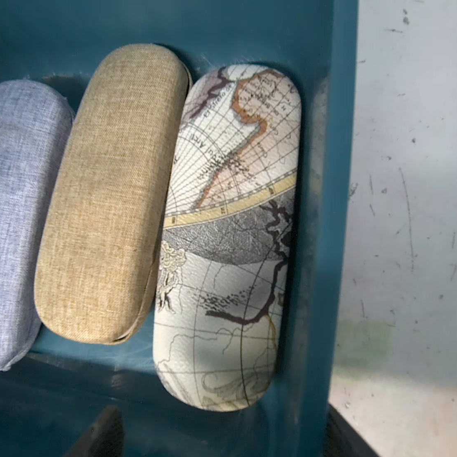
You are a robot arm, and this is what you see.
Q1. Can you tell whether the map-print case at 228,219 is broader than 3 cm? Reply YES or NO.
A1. YES

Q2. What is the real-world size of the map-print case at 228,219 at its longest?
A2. About 15.5 cm

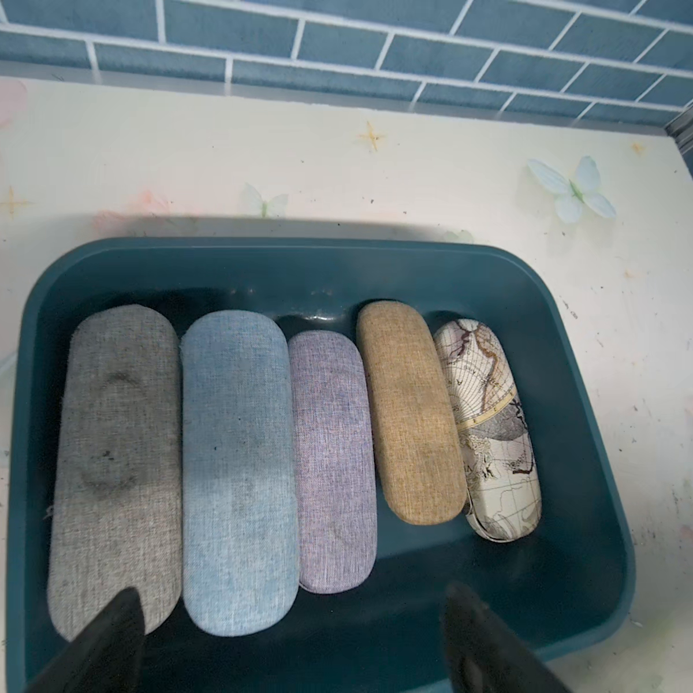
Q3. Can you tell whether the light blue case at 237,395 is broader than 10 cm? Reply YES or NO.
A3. NO

